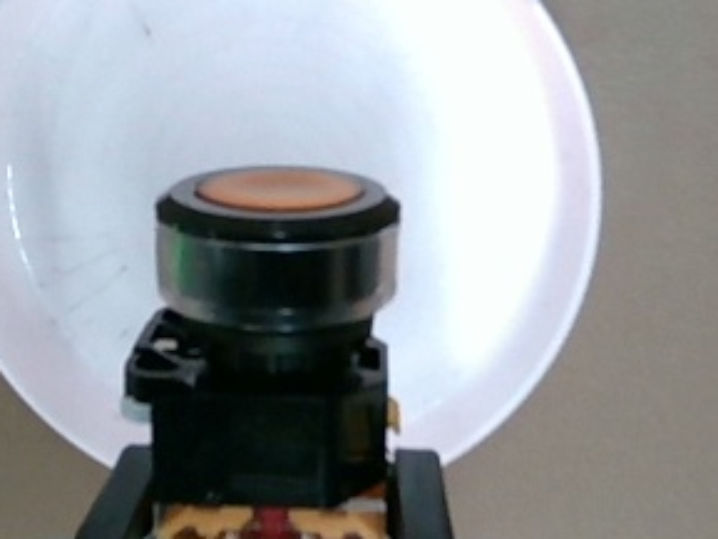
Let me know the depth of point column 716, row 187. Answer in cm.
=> Approximately 27.6 centimetres.
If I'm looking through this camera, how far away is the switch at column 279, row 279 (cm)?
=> Approximately 12.4 centimetres.
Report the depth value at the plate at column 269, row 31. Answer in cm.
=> Approximately 26.5 centimetres.
